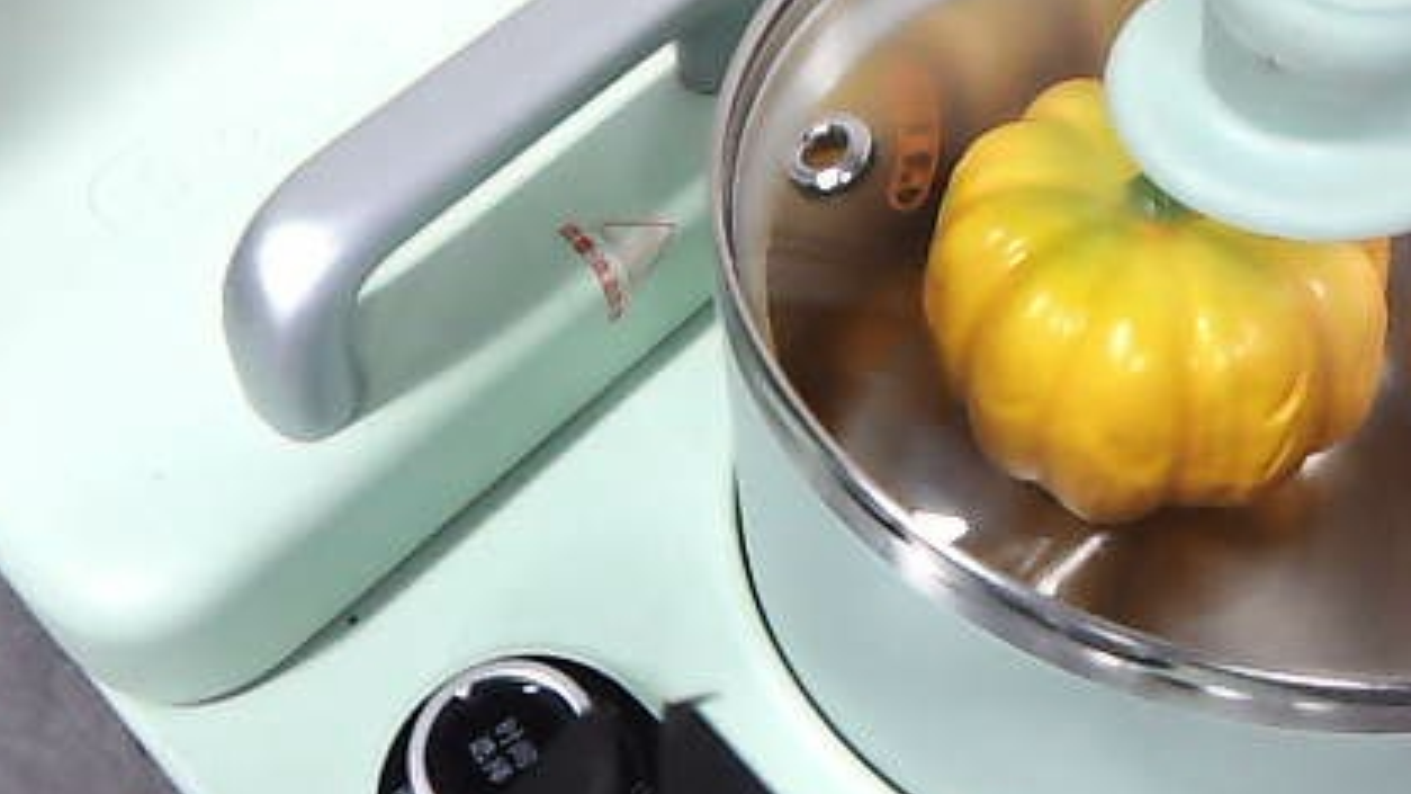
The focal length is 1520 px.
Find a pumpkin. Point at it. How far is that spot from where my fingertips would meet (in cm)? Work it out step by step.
Where the fingertips would meet: pixel (643, 759), depth: about 12.3 cm
Pumpkin: pixel (1149, 356), depth: about 25.1 cm
Ahead = object depth - fingertip depth = 25.1 - 12.3 = 12.8 cm
Right of the fingertips: about 8.4 cm
Down from the fingertips: about -3.6 cm
Straight-line distance = sqrt(ahead^2 + right^2 + down^2) = sqrt(12.8^2 + 8.4^2 + (-3.6)^2) = 15.7 cm
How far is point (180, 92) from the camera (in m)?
0.323
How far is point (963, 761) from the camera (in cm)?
23.4
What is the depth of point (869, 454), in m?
0.285
